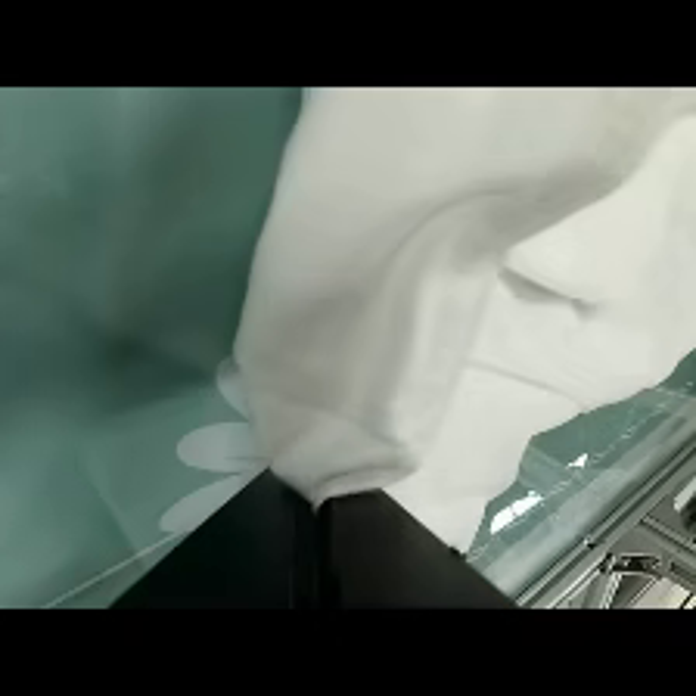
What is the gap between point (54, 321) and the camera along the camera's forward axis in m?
0.132

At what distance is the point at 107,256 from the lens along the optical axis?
13.3cm

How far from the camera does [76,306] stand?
13.3cm

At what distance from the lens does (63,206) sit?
123 mm

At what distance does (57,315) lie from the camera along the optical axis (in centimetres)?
13.2

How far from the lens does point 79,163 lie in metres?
0.122

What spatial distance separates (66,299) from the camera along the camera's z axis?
0.432 feet

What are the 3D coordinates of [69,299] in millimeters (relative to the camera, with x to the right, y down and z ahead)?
(-45, -11, 132)

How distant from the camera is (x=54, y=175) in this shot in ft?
0.393

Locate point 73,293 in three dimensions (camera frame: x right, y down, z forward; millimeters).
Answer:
(-44, -12, 132)

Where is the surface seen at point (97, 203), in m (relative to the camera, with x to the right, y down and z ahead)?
(-0.039, -0.027, 0.127)

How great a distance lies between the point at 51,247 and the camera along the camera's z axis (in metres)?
0.125
